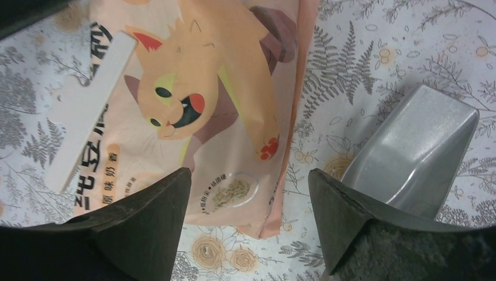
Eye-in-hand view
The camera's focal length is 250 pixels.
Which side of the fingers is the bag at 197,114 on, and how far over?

41 millimetres left, roughly.

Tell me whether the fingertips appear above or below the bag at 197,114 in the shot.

The fingertips appear below the bag at 197,114 in the shot.

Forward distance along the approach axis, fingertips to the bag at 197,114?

I'd say 63 millimetres.

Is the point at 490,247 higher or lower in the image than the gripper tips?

The point at 490,247 is lower in the image.

